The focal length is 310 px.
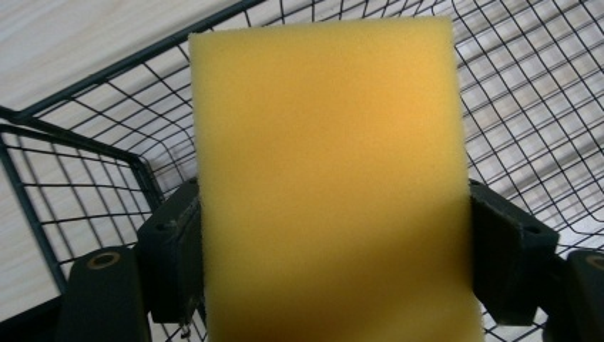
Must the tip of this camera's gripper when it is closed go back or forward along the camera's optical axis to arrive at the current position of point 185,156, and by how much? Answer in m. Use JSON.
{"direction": "forward", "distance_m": 0.055}

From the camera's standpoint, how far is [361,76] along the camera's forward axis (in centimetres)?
7.5

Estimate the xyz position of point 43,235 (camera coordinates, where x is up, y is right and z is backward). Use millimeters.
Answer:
(-18, -73, -87)

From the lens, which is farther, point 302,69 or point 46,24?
point 46,24

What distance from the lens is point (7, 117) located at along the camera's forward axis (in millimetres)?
94

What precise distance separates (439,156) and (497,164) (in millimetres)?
117

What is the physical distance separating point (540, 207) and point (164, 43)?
0.643 feet

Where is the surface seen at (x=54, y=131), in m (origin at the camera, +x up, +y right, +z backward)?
(0.014, -0.090, -0.112)

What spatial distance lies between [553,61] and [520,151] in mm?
56

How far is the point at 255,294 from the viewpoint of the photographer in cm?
7.6

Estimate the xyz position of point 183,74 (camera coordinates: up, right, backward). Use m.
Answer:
(0.055, -0.068, -0.175)

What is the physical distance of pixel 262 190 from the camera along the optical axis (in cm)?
7.6

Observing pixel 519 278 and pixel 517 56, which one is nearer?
pixel 519 278

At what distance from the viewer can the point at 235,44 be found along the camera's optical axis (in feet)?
0.243

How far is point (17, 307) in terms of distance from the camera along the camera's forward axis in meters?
0.164

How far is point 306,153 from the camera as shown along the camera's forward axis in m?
0.076

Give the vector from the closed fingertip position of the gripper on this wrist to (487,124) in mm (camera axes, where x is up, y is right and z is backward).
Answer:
(33, 94, -58)

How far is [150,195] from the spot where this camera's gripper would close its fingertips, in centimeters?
10.5

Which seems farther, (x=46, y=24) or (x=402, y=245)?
(x=46, y=24)

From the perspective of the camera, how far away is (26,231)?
0.168 m

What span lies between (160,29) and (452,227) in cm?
18.5

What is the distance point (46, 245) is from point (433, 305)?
4.20 inches

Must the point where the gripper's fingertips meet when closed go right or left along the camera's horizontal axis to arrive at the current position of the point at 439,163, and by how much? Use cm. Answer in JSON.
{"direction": "right", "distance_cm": 2.5}

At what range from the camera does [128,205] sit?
168 mm
